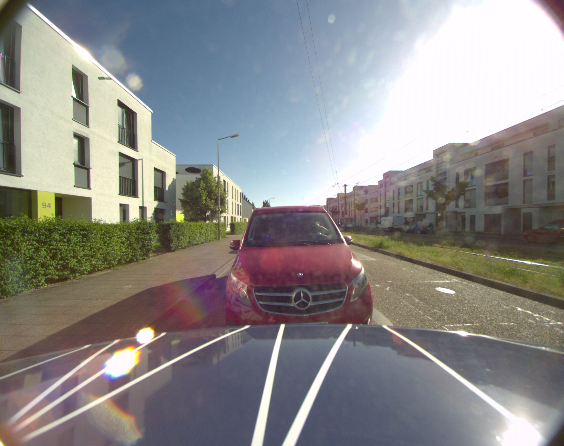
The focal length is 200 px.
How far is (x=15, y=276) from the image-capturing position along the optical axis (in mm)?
3870

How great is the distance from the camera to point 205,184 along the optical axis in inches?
682

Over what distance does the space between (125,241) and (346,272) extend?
734 centimetres

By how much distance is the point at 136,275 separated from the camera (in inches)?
234

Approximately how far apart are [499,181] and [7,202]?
127ft

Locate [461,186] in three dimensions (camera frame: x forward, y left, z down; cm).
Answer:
(2211, -1994, -434)

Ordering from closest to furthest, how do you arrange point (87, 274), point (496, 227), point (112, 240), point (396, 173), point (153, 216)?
point (87, 274), point (112, 240), point (153, 216), point (496, 227), point (396, 173)

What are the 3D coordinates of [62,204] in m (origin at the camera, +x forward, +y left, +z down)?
(9.15, 10.17, -0.95)

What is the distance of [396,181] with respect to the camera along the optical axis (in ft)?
148

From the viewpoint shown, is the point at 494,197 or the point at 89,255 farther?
the point at 494,197

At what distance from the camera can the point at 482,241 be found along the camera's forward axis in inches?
616

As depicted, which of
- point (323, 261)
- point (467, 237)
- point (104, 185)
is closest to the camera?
point (323, 261)

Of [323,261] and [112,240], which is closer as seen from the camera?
[323,261]

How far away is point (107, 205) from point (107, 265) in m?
5.93

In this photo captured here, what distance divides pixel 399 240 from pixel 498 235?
43.1 feet

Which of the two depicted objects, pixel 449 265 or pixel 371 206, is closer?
pixel 449 265

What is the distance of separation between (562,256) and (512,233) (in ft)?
48.4

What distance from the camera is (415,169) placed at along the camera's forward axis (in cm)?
3888

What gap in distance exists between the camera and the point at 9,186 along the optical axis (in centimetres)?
646

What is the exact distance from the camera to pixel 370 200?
58.4 metres

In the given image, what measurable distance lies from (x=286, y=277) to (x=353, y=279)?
80cm

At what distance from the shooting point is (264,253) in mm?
3118

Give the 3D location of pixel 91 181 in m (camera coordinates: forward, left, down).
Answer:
(9.22, 8.94, -2.04)
